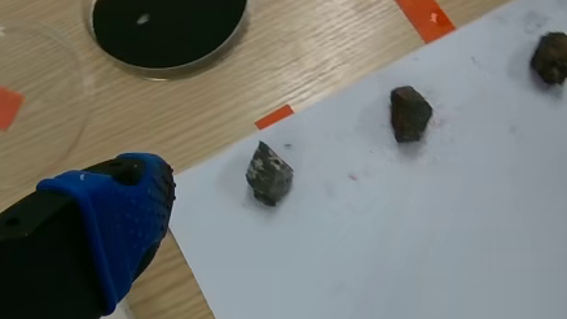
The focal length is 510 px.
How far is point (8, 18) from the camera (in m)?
0.272
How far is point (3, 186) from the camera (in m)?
0.245
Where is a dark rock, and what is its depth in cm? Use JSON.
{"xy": [268, 171], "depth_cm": 23.0}
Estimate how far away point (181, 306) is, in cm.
23.1
